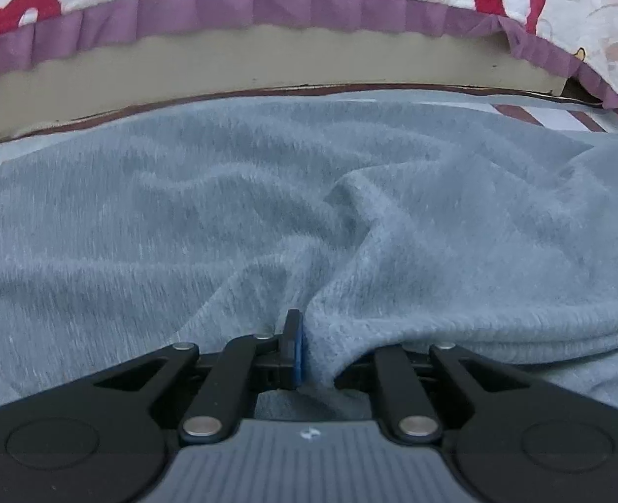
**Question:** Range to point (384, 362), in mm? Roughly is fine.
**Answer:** 89 millimetres

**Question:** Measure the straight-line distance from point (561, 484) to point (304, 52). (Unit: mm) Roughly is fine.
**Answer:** 426 millimetres

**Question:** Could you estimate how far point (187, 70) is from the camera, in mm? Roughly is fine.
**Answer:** 350 millimetres

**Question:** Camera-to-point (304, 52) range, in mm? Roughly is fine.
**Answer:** 373 millimetres

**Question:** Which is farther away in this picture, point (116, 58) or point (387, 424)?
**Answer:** point (116, 58)

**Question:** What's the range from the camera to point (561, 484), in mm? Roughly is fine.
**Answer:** 39 millimetres

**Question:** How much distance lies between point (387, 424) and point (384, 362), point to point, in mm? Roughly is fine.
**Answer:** 27 millimetres

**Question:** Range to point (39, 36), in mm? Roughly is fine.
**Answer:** 255 millimetres

